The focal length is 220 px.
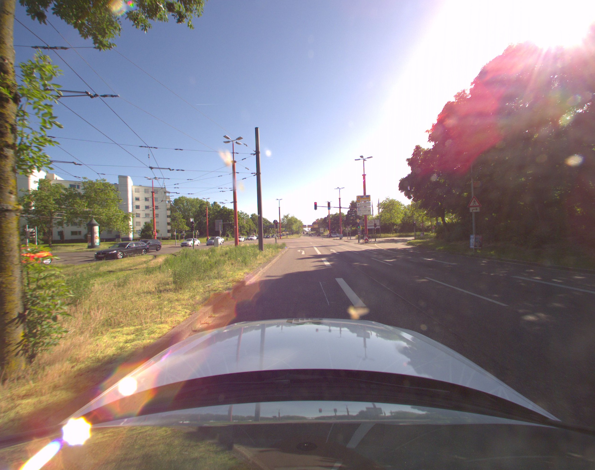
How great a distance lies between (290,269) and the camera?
9804 millimetres

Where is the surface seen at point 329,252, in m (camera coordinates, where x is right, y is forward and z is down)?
(2.22, 17.98, 1.51)

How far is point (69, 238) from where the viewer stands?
6570cm

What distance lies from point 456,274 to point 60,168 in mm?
10142

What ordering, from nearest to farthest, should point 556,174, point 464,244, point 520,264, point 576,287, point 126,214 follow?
point 576,287 → point 520,264 → point 556,174 → point 464,244 → point 126,214

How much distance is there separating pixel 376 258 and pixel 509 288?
23.6ft

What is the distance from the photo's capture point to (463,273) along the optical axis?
7949 mm

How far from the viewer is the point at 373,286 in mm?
6350

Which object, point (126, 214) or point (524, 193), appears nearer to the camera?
point (524, 193)

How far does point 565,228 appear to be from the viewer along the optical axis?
13423 millimetres

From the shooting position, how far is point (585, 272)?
802cm

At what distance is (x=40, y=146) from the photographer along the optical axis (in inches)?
92.7

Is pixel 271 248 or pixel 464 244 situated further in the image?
pixel 464 244

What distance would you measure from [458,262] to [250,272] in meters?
10.0

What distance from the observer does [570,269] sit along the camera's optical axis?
855cm

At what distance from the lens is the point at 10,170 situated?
83.6 inches

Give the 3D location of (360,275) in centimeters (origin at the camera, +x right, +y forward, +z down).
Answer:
(217, 813, 149)

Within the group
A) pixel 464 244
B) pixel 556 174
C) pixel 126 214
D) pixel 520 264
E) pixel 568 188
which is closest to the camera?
pixel 520 264

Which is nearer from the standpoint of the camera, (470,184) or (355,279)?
(355,279)

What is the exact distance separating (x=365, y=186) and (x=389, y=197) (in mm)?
30267

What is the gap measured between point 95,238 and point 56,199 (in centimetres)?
1719

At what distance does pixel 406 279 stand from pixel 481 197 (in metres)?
13.2

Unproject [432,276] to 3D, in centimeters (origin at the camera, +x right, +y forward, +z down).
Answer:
(445, 757, 144)
